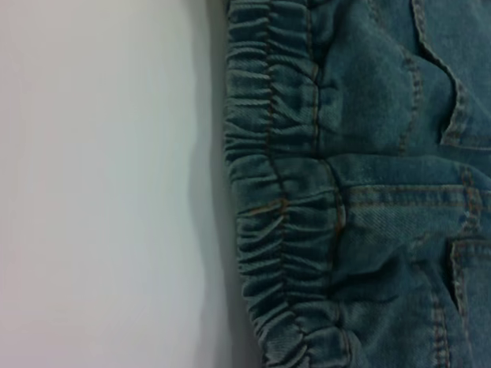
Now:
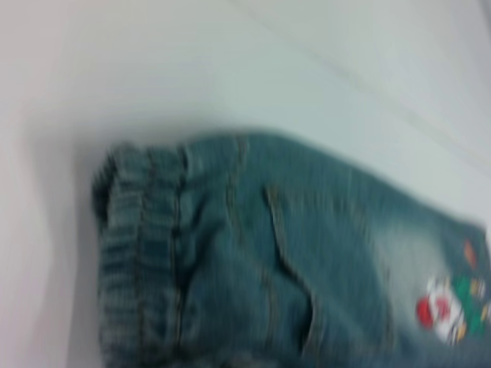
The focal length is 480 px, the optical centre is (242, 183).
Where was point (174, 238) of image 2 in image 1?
[310, 10]
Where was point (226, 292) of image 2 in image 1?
[366, 69]
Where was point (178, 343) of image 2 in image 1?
[318, 118]
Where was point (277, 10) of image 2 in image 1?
out of view
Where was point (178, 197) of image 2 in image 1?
out of view
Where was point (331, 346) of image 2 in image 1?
[474, 138]
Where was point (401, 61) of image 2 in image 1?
out of view
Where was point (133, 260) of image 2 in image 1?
[268, 31]
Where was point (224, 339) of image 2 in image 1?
[365, 117]
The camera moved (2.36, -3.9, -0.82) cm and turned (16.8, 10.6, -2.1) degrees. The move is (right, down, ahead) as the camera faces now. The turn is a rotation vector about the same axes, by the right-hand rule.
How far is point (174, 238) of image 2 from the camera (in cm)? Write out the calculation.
Same point in image 1: (310, 10)
Lens distortion: small
With the camera's turn undone = (310, 10) rotated by (-16.8, -10.6, 2.1) degrees = (222, 160)
Disparity in y = 160 - 238 = -78 px
Pixels from centre = 160 - 183 = -23 px
Depth = (focal length * move down - pixels from centre * move ahead) / disparity = (480 * (-3.9) - (-23) * (-0.82)) / (-78) = (-1872 - 18.86) / (-78) = -1890.86 / (-78) = 24.2 cm
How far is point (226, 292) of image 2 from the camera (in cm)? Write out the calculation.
Same point in image 1: (366, 69)
Lens distortion: small
With the camera's turn undone = (366, 69) rotated by (-16.8, -10.6, 2.1) degrees = (274, 216)
Disparity in y = 216 - 292 = -76 px
Pixels from centre = 216 - 183 = 33 px
Depth = (focal length * move down - pixels from centre * move ahead) / disparity = (480 * (-3.9) - 33 * (-0.82)) / (-76) = (-1872 - (-27.06)) / (-76) = -1844.94 / (-76) = 24.3 cm
